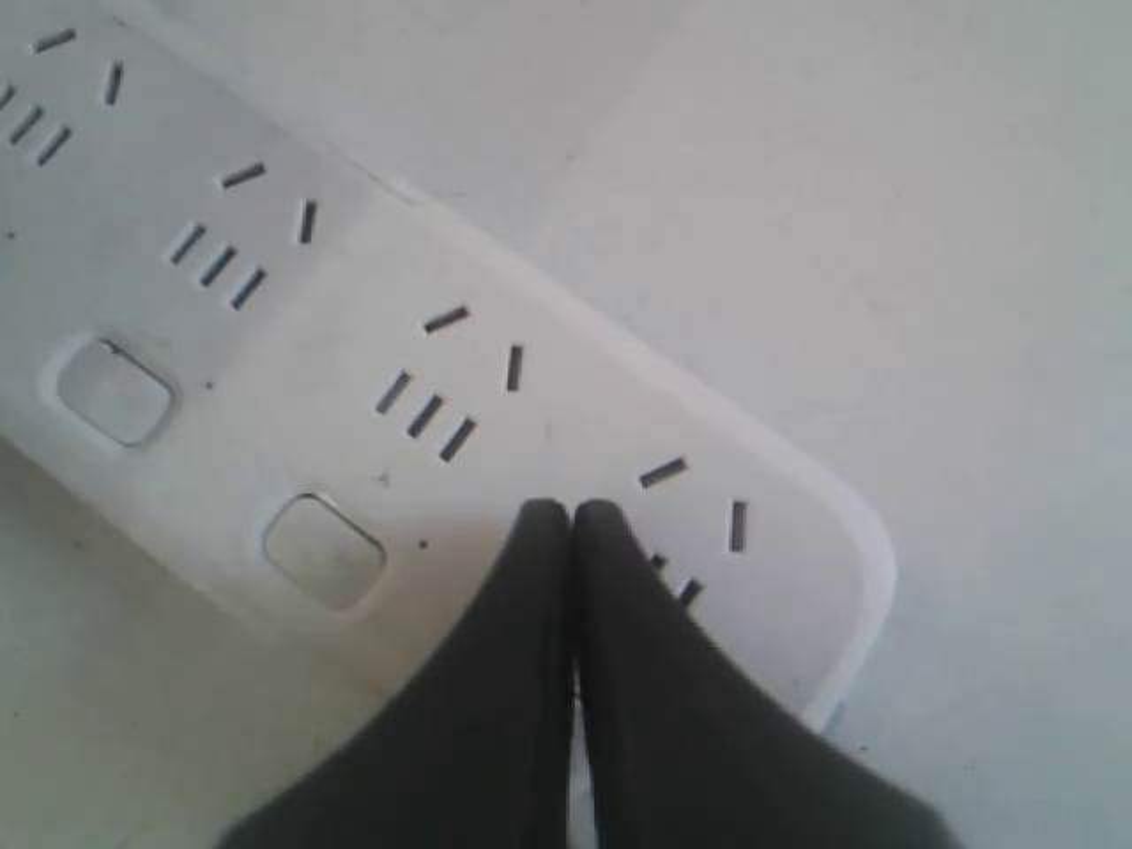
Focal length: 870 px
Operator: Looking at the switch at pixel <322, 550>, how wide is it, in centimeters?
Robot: 1.3 cm
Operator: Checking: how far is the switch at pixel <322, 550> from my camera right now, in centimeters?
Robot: 13.5 cm
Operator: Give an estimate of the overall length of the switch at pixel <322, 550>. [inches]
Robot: 0.7 in
